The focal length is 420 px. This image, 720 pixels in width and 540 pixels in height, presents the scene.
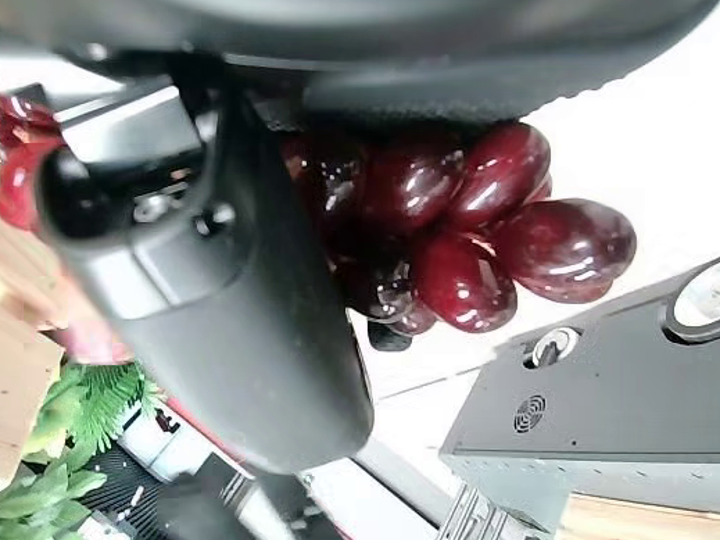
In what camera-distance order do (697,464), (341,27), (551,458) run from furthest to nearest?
(551,458) → (697,464) → (341,27)

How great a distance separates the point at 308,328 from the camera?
67 mm

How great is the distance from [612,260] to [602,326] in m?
0.995

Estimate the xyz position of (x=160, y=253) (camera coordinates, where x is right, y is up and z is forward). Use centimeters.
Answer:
(-2.3, 0.2, 4.7)

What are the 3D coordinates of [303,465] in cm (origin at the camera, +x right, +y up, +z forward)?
(-1.2, -4.2, 8.9)

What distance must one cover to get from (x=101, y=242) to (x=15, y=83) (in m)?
0.022

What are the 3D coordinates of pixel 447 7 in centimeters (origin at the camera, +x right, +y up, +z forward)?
(1.1, 3.3, 5.3)

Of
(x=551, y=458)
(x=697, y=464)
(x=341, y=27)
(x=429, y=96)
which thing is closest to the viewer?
(x=341, y=27)

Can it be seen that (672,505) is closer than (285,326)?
No

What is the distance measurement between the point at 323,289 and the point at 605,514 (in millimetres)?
981

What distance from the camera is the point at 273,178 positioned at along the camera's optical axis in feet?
0.203

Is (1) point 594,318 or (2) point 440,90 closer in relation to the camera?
(2) point 440,90

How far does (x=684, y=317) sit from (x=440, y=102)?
2.931 feet

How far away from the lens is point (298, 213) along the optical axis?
68mm

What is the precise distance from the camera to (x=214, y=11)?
0.049m

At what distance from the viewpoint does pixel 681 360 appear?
0.725 m

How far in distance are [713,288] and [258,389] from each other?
924mm

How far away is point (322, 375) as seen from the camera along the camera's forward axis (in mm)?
75

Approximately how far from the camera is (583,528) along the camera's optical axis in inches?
32.63

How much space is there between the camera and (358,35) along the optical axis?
0.055 m

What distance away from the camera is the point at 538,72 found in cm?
6.8

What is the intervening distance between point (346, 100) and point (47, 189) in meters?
0.050

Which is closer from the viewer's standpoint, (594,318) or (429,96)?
(429,96)
